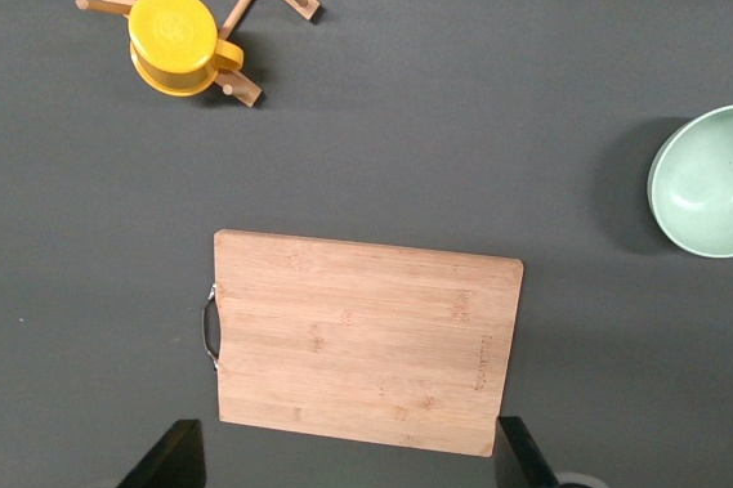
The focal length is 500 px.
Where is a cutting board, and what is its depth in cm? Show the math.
Position in the image: (354, 340)
Opposite edges: (220, 328), (507, 358)
Size in pixels = sqrt((507 - 220)**2 + (358 - 328)**2) = 289 px
Actual size ~ 32.5 cm
Depth = focal length * actual size / size in pixels = 500 * 32.5 / 289 = 56.2 cm
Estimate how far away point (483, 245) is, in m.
0.53
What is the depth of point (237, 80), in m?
0.48
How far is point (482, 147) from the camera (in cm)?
49.8
